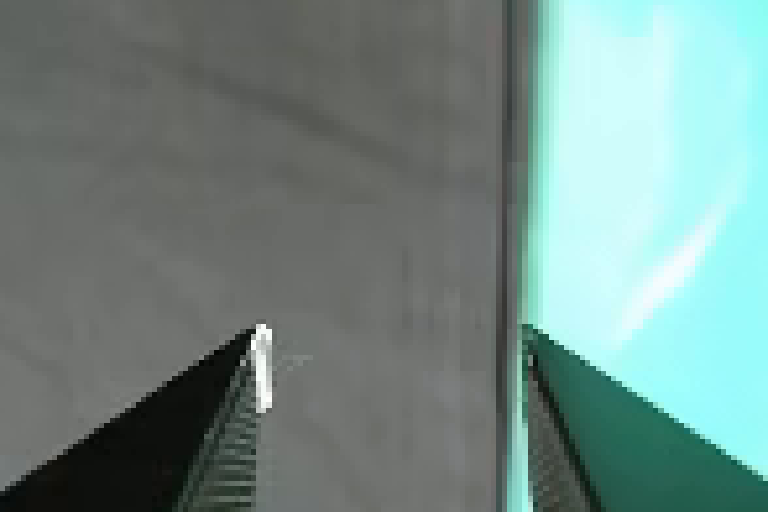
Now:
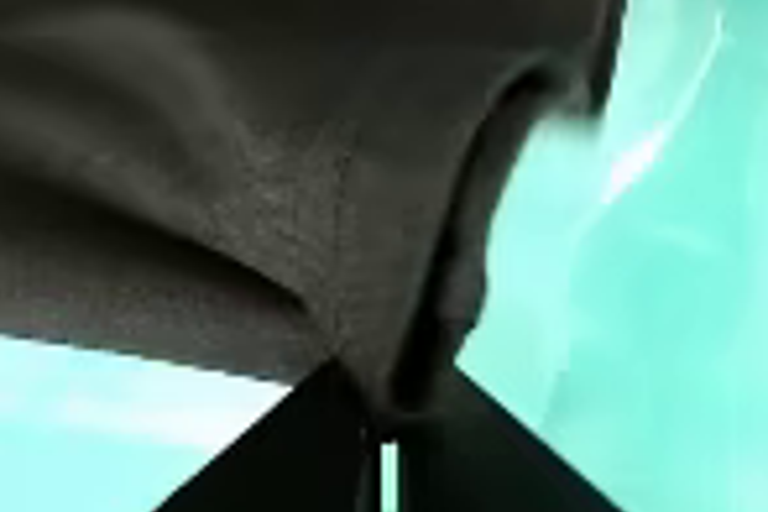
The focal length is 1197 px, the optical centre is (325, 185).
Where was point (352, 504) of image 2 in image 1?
on the gripper
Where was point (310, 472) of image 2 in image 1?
on the gripper
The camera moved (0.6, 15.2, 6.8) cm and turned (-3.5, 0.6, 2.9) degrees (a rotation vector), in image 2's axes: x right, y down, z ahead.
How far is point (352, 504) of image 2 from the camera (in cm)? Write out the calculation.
Same point in image 1: it moves with the camera, so can't triangulate
Estimated depth ≈ 11.3 cm
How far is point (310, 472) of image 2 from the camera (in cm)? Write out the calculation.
Same point in image 1: it moves with the camera, so can't triangulate
Estimated depth ≈ 12.2 cm
